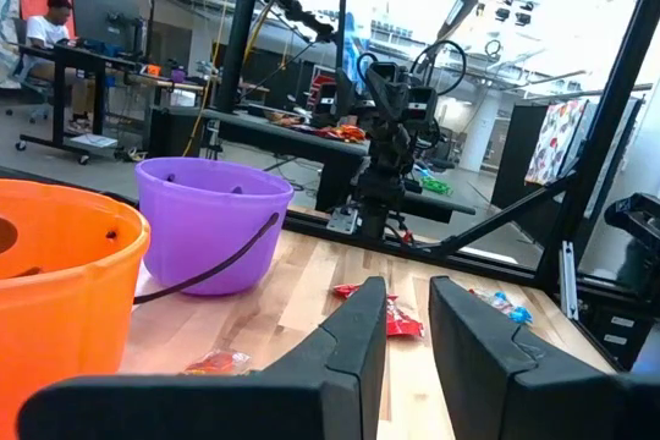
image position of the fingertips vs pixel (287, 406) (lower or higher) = higher
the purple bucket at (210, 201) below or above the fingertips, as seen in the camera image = above
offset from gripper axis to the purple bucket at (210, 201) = left by 17.6 cm, down by 6.0 cm
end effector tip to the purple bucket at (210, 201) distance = 34.4 cm
